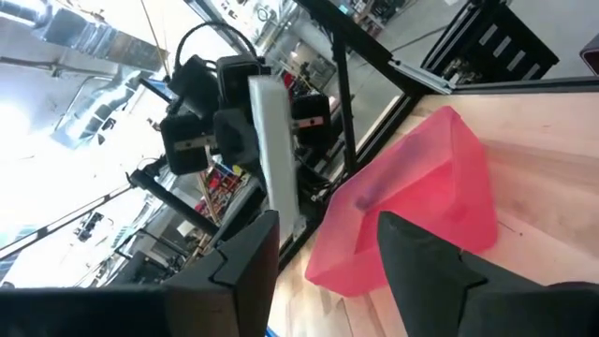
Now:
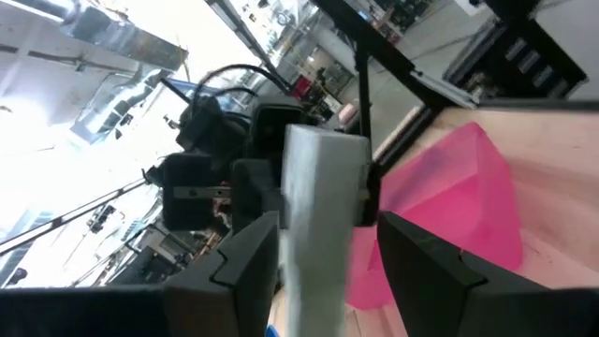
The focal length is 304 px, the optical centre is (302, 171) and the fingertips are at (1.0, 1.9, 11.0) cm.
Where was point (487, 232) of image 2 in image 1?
[462, 214]
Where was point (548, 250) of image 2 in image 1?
[520, 225]
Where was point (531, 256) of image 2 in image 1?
[504, 234]
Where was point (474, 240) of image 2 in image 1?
[452, 223]
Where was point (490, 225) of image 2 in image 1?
[465, 206]
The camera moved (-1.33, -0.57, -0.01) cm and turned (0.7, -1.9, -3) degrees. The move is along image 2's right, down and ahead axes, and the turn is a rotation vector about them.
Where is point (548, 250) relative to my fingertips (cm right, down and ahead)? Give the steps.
Same point in image 1: (520, 225)
Lens distortion: small
Without the rotation = (520, 225) rotated by (-0.7, 1.9, 3) degrees = (533, 242)
Parallax in x = 533 - 548 = -15 px
Pixels from centre = 533 - 302 = 231 px
Depth = (focal length · move right - pixels from centre · move ahead) / parallax = (304 · (-1.33) - 231 · (-0.01)) / (-15) = (-404.32 - (-2.31)) / (-15) = -402.01 / (-15) = 26.8 cm
Right of the camera ≈ 22.1 cm
Down from the camera ≈ 7.1 cm
From the fingertips = (right, down, depth) - fingertips = (22.1, 7.1, 26.8) - (1.0, 1.9, 11.0) = (21.1, 5.2, 15.8) cm
If I closed now, would that point be between the fingertips? no
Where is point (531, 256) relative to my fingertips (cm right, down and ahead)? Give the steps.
Same point in image 1: (504, 234)
Lens distortion: small
Without the rotation = (504, 234) rotated by (-0.7, 1.9, 3) degrees = (516, 250)
Parallax in x = 516 - 531 = -15 px
Pixels from centre = 516 - 302 = 214 px
Depth = (focal length · move right - pixels from centre · move ahead) / parallax = (304 · (-1.33) - 214 · (-0.01)) / (-15) = (-404.32 - (-2.14)) / (-15) = -402.18 / (-15) = 26.8 cm
Right of the camera ≈ 20.5 cm
Down from the camera ≈ 7.7 cm
From the fingertips = (right, down, depth) - fingertips = (20.5, 7.7, 26.8) - (1.0, 1.9, 11.0) = (19.5, 5.8, 15.8) cm
If I closed now, would that point be between the fingertips? no
